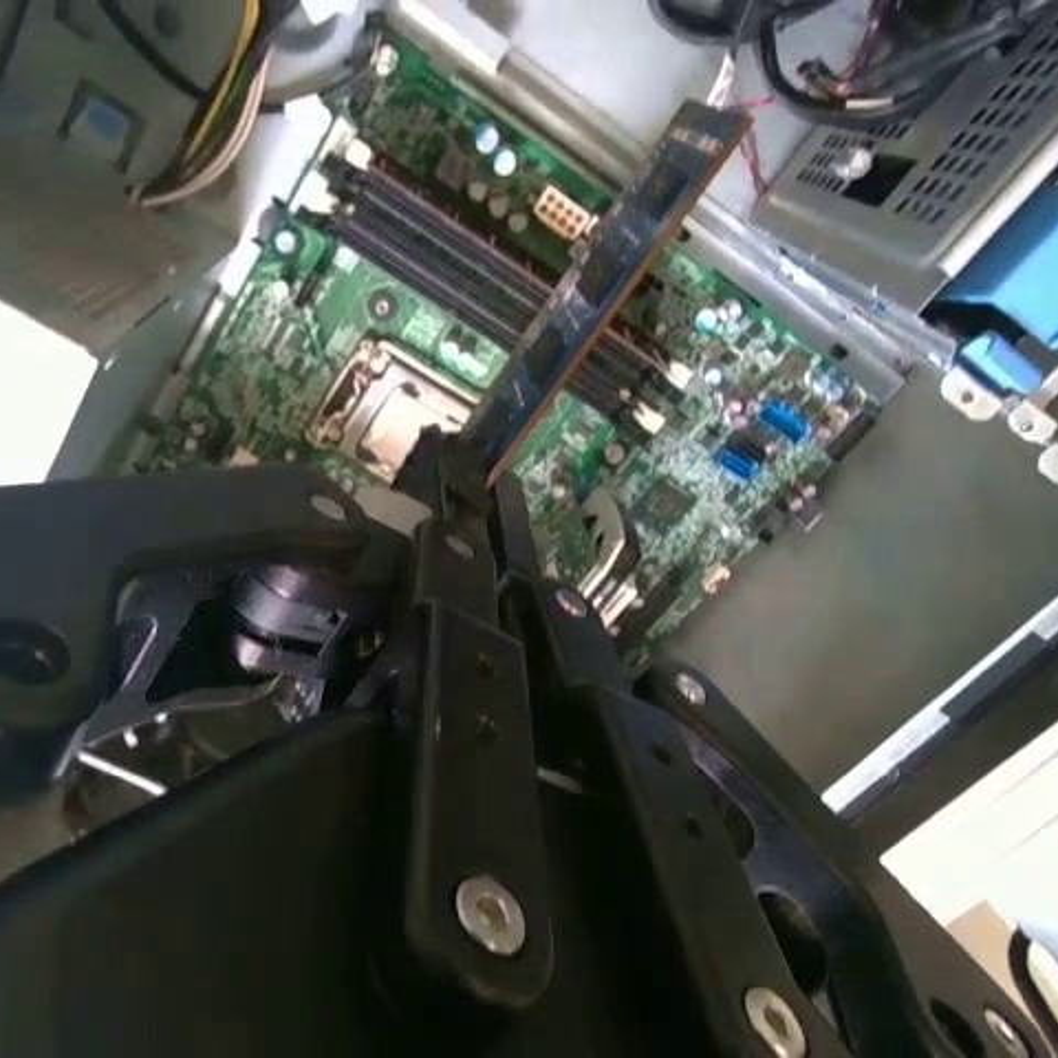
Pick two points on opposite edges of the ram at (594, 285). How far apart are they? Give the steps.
Real span ≈ 6.9 cm
Edge pixels: (476, 449), (723, 108)
Span in the image = √((723 − 476)² + (449 − 108)²) = 421 px
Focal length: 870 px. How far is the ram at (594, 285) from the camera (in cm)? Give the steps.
Depth = focal length × real span ÷ span in the image = 870 × 6.9 ÷ 421 = 14.3 cm
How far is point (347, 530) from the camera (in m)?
0.11
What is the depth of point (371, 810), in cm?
7.6
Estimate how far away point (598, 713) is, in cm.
9.4
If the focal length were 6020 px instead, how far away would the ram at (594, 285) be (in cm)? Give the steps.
Depth = focal length × real span ÷ span in the image = 6020 × 6.9 ÷ 421 = 98.7 cm
